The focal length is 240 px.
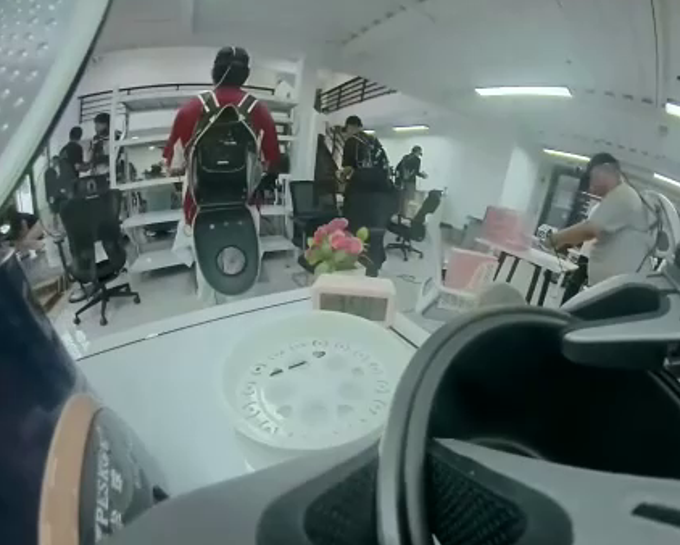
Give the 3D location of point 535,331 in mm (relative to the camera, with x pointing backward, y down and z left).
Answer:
(-110, 31, -114)

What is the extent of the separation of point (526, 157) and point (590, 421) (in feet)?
20.83

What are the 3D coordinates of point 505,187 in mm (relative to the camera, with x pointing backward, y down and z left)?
(-4417, -1989, -3366)

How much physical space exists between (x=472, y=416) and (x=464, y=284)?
1221mm

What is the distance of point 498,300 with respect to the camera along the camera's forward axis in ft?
2.22

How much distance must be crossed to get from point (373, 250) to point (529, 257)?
1.25 meters

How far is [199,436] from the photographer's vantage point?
224 millimetres

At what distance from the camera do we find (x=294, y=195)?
2.50 m

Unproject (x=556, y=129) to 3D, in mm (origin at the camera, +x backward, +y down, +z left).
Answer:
(-3505, -3232, -4064)

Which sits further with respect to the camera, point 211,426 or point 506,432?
point 211,426

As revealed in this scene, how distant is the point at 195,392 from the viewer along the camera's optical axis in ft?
0.92

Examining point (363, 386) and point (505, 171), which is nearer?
point (363, 386)

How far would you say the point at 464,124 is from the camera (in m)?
4.56

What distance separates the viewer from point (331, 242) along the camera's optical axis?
462 millimetres

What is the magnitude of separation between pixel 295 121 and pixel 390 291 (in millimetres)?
3410

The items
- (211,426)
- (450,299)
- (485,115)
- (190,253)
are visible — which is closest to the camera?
(211,426)

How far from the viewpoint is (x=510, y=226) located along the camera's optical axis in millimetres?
1749

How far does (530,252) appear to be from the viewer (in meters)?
1.68

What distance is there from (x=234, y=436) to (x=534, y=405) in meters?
0.29

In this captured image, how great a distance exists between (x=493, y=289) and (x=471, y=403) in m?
0.70

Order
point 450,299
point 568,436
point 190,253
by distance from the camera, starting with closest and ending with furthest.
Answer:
point 568,436 < point 450,299 < point 190,253

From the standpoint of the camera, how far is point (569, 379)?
0.330 feet

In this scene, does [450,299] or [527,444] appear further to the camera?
[450,299]
